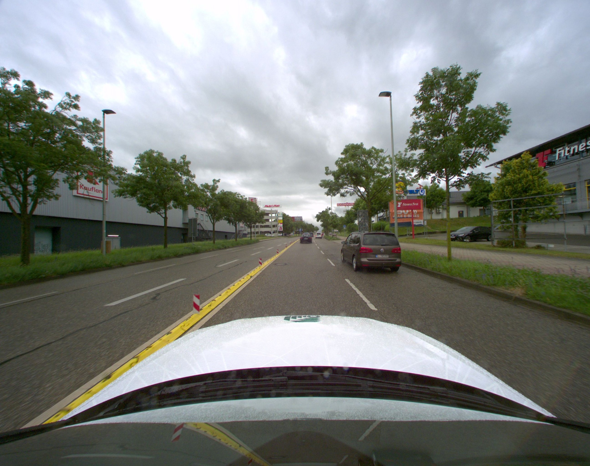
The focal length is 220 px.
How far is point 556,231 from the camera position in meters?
24.5

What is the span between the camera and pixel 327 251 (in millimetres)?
18165

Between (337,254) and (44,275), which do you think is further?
(337,254)

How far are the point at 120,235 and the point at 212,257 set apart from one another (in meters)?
22.6

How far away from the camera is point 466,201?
46.7 meters

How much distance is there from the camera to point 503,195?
1437 cm

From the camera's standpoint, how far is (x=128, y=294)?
20.2 feet

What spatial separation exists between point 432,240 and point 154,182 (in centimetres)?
2564

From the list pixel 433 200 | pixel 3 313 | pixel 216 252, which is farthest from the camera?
pixel 433 200

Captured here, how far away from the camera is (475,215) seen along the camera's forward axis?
154ft

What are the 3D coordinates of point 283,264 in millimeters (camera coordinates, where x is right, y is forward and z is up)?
(-784, 11164, -1610)

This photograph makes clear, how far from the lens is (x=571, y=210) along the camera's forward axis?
21.7 metres

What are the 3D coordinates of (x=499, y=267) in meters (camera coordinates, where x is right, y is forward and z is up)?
(5.82, 6.42, -1.04)

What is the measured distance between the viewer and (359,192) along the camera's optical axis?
18453 mm

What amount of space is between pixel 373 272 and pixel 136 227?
3698 cm

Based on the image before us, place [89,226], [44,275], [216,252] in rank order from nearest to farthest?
1. [44,275]
2. [216,252]
3. [89,226]

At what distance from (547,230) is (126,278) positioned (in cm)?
3910

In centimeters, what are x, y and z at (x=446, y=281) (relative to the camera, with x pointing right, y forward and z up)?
(473, 708, -156)

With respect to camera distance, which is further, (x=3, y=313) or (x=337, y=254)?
(x=337, y=254)

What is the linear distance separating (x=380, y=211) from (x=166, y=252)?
5077cm

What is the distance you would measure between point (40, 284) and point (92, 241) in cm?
2286

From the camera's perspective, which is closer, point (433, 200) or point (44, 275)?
point (44, 275)

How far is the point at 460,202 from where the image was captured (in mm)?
46822
